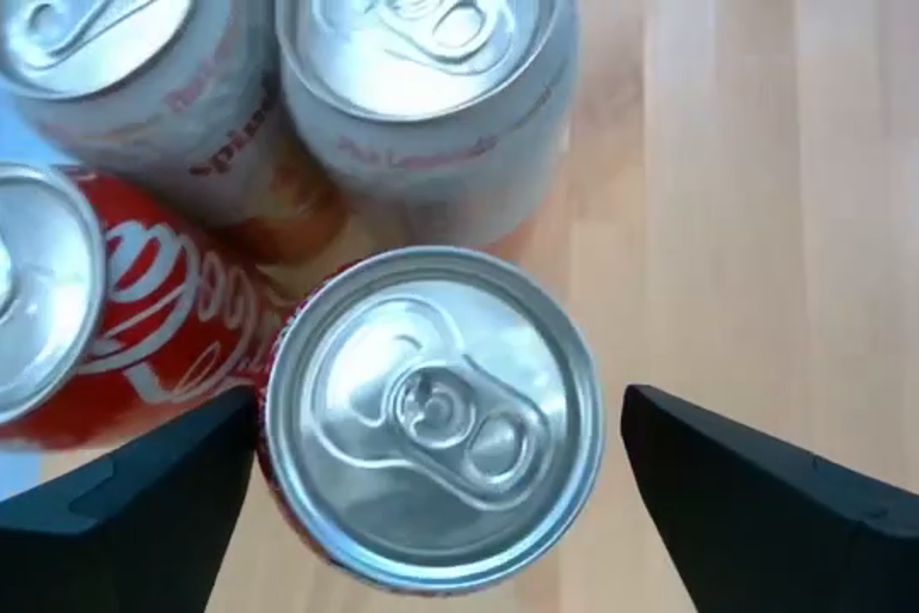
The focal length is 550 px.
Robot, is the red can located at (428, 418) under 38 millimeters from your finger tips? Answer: Yes.
